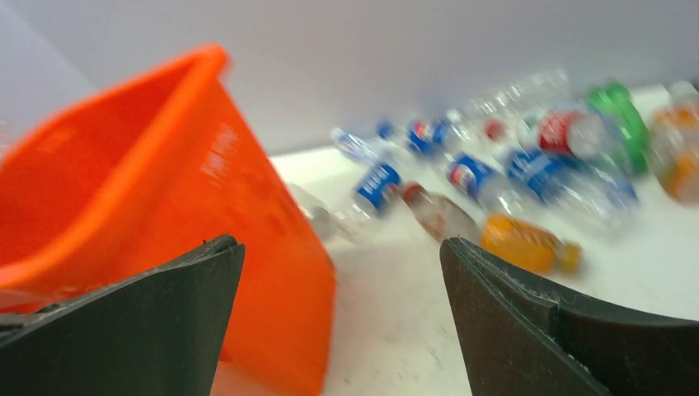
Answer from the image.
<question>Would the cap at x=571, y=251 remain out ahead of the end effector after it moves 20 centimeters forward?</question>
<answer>No.</answer>
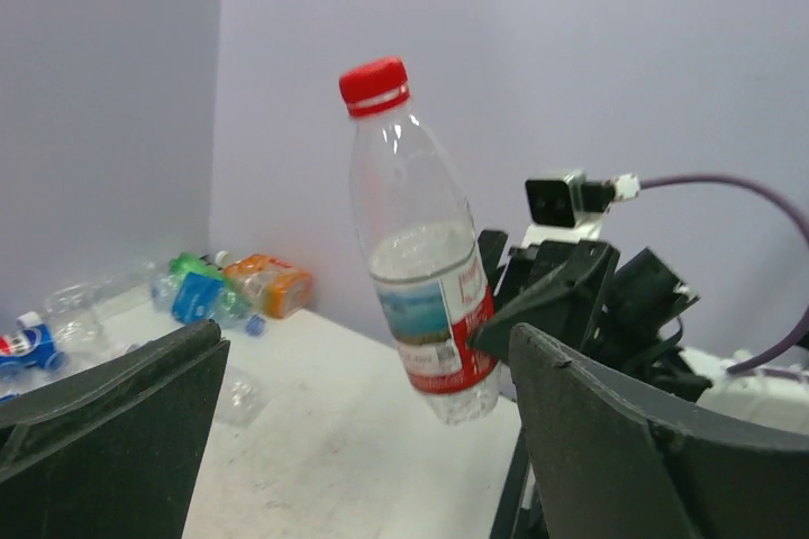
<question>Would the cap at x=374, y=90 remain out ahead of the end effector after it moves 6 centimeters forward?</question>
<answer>Yes.</answer>
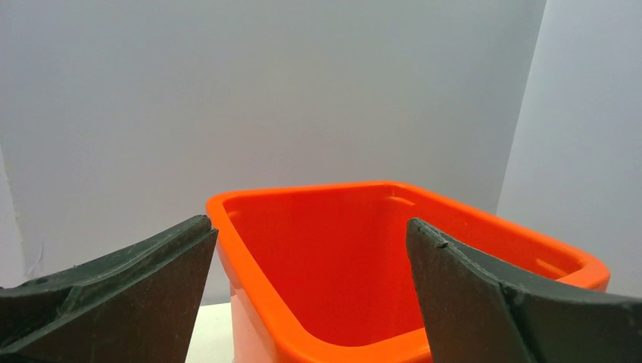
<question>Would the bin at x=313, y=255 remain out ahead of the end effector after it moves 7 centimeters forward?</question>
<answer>Yes.</answer>
